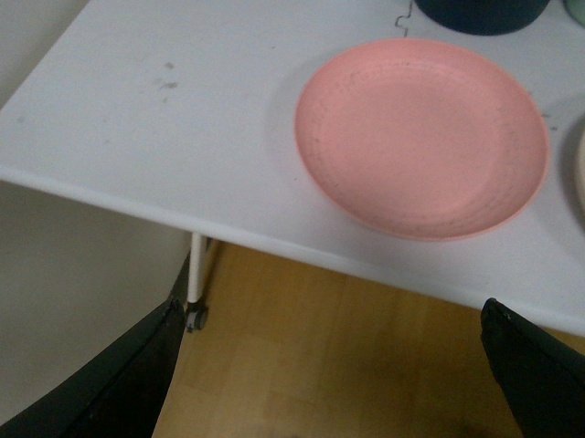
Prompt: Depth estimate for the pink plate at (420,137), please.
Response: Approx. 358 mm

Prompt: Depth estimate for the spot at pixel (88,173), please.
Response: Approx. 346 mm

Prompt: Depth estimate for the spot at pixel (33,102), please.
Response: Approx. 389 mm

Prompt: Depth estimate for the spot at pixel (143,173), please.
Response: Approx. 346 mm

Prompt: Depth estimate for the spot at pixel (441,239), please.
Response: Approx. 292 mm

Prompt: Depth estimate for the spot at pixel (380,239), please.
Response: Approx. 311 mm

